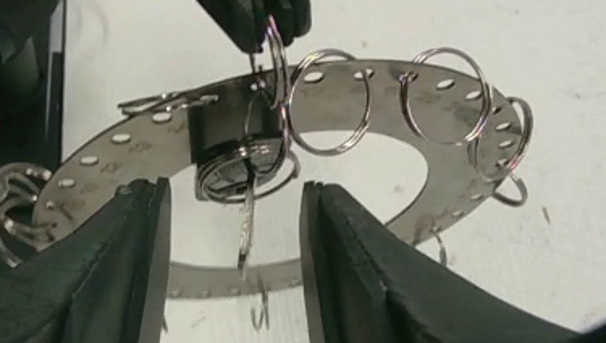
Depth reading at point <348, 228>, in cm? Answer: around 11.5 centimetres
How far is point <238, 188> from me, looking through this camera, in cm? Answer: around 15.5 centimetres
How far into the scene is point <475, 123>, counting from the camera, in cm? Answer: around 16.9 centimetres
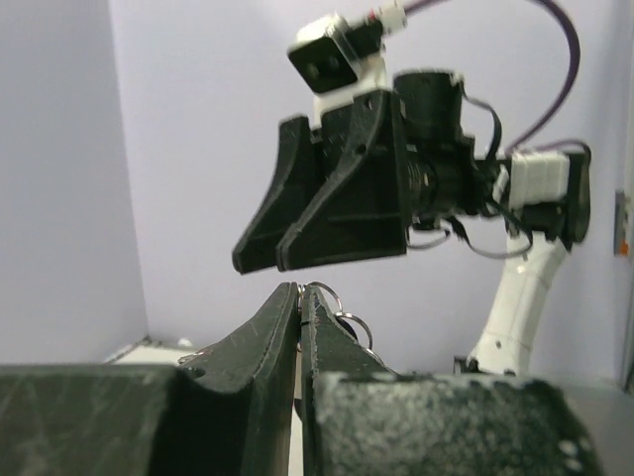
Depth reading at point <435, 99>, in cm? Answer: around 32.4 centimetres
How far is point <10, 93> from me, looking through this camera, in cm? Answer: around 72.6 centimetres
How far into the scene is point <143, 390>, counting from the camera, in cm? Answer: around 3.2 centimetres
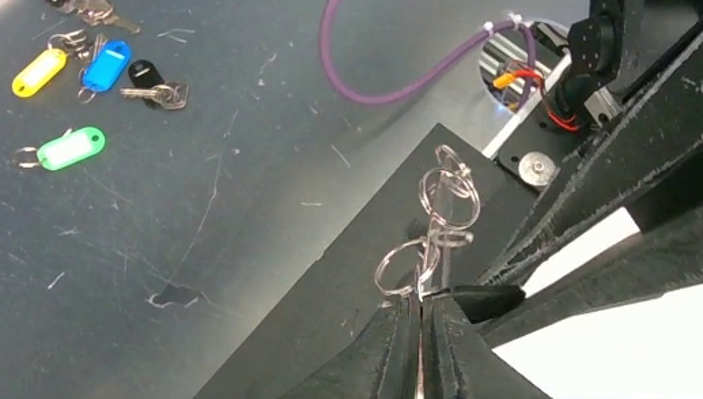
Depth reading at point <339, 215>, in cm? Answer: around 46.1 centimetres
How far is point <264, 81> from me, looking through this camera, in cm? Answer: around 50.9 centimetres
How far into the scene is point <521, 123>, counting from the camera, in cm? Answer: around 47.3 centimetres
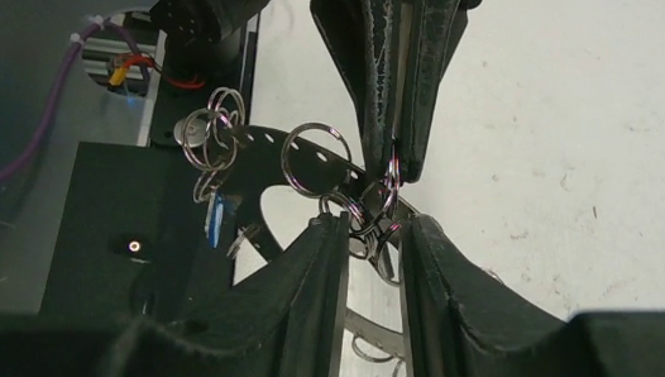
Depth reading at point <47, 63>, in cm? Answer: around 49.4 centimetres
How far is point <453, 134> from me, looking through this camera, in cm? Answer: around 54.1 centimetres
How far into the scene is point <110, 368>, counting from the camera, in cm? Answer: around 3.4 centimetres
